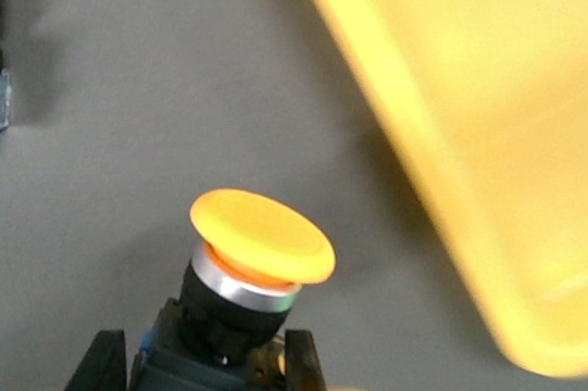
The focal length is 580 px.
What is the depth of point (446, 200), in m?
0.237
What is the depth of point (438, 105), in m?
0.256
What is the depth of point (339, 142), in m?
0.260
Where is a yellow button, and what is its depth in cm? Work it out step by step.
Location: (252, 232)
Edge pixels: (197, 200), (328, 278)
Size in the image = sqrt((328 - 197)^2 + (278 - 200)^2) = 152 px
Physical size ≈ 3.9 cm
Depth = focal length * physical size / size in the image = 580 * 3.9 / 152 = 14.9 cm
